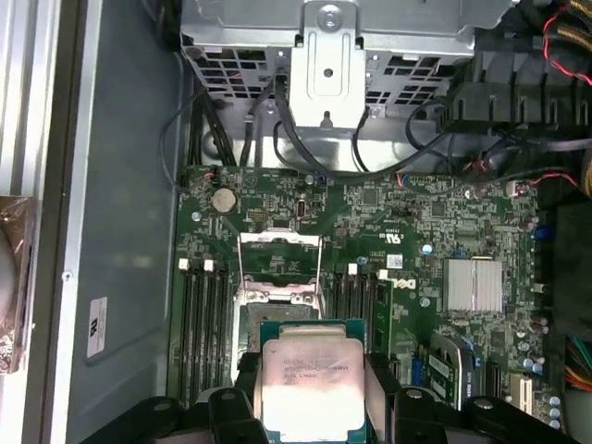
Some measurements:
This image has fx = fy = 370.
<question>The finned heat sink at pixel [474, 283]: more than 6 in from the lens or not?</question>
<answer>Yes.</answer>
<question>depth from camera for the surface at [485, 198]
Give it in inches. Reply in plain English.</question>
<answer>The surface at [485, 198] lies at roughly 12 in from the camera.</answer>
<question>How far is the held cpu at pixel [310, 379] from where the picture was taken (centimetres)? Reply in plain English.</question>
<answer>From where the picture was taken, the held cpu at pixel [310, 379] is about 15 cm away.</answer>
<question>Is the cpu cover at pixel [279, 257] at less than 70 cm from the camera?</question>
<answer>Yes.</answer>
